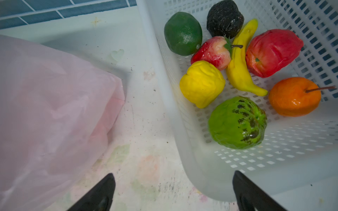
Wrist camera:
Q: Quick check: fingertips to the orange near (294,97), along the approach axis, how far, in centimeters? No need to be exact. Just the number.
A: 11
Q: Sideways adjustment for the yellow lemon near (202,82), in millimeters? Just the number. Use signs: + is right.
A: 47
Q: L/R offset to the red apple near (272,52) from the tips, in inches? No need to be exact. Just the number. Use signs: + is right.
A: 6
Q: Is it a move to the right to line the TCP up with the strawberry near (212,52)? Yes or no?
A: yes
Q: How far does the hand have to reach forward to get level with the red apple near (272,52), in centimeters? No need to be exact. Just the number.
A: 14
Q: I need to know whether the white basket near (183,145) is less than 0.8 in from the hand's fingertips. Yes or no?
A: no
